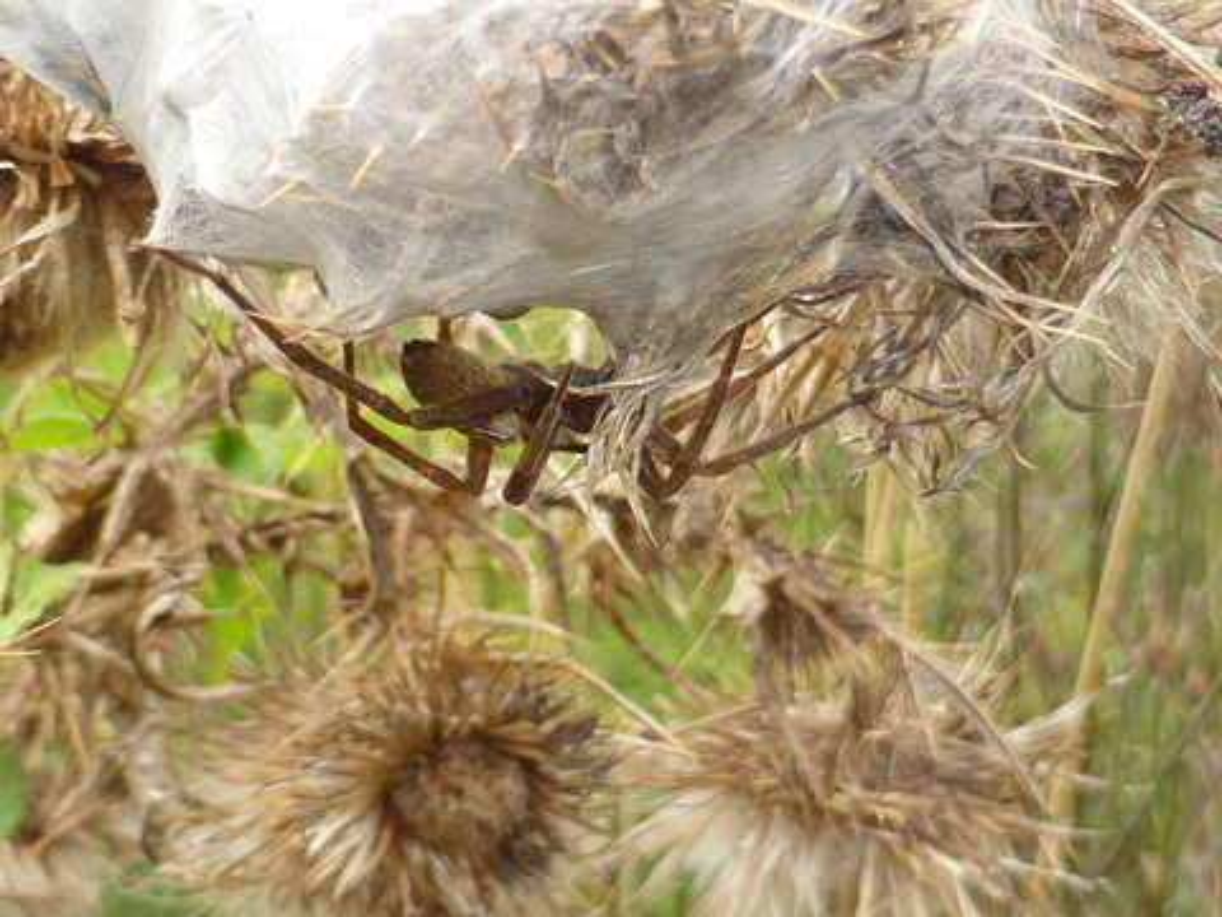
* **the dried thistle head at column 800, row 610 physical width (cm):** 1.3
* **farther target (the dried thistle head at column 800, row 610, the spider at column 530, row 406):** dried thistle head
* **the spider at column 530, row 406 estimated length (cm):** 4.4
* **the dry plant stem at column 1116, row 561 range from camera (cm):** 30.1
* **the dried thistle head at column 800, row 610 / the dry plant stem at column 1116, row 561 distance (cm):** 4.3
